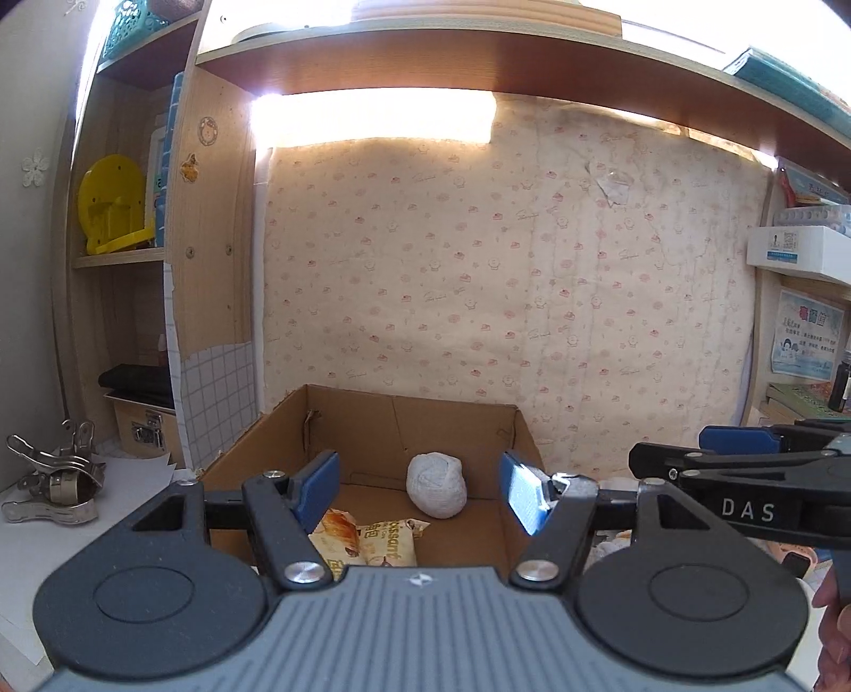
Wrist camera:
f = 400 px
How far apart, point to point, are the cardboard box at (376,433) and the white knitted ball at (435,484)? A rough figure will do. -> 0.08 m
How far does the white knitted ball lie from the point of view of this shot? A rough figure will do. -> 0.36 m
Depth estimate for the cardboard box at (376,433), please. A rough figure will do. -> 0.40 m
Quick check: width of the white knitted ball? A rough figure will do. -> 0.06 m
